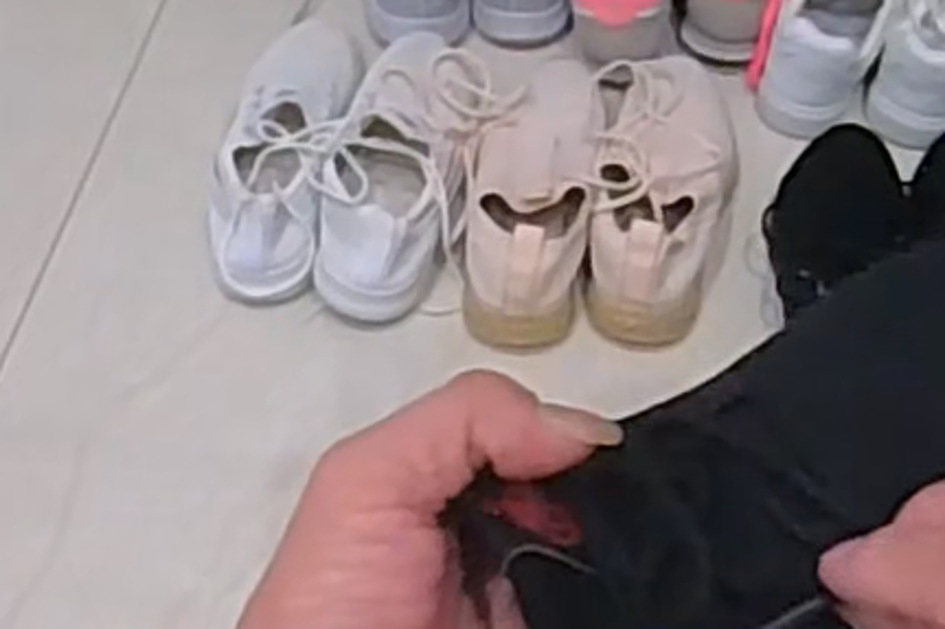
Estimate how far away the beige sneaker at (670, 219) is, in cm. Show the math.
Edges: (672, 54), (651, 348)
Physical size across the line of sight ≈ 21.2 cm
Size in pixels = √((672 - 651)² + (348 - 54)²) = 295 px
Focal length ≈ 1390 px
Depth = focal length · physical size / size in pixels = 1390 · 21.2 / 295 = 99.9 cm
